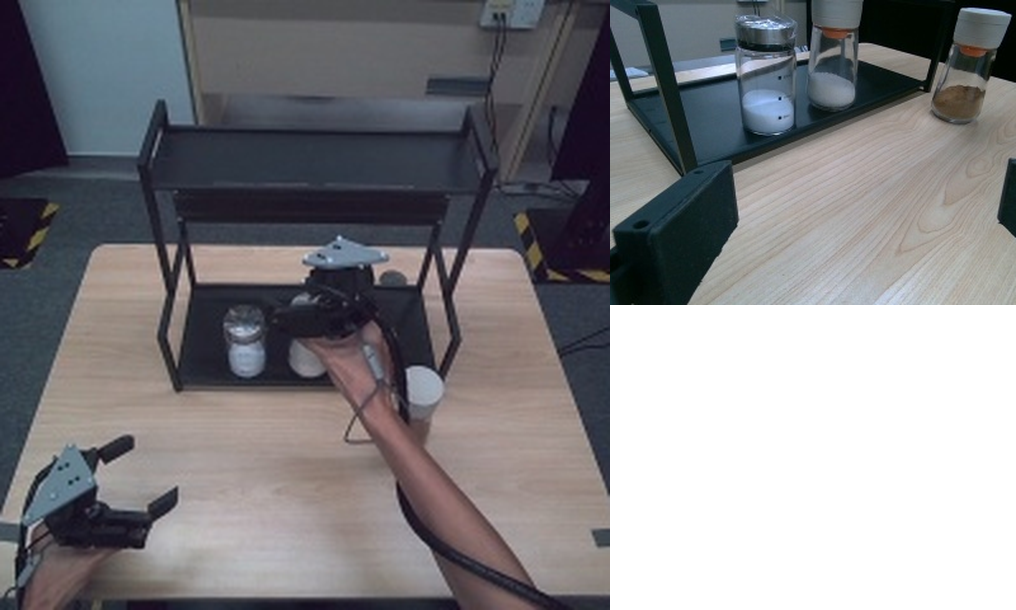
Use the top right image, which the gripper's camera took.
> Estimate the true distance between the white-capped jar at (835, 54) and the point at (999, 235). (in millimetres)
Approximately 261 millimetres.
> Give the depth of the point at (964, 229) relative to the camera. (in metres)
Approximately 0.206 metres.
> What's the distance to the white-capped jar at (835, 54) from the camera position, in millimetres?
Approximately 340 millimetres.
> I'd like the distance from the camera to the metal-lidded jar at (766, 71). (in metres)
Approximately 0.275 metres.
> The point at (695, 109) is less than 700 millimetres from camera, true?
Yes.
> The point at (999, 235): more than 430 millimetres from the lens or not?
No.
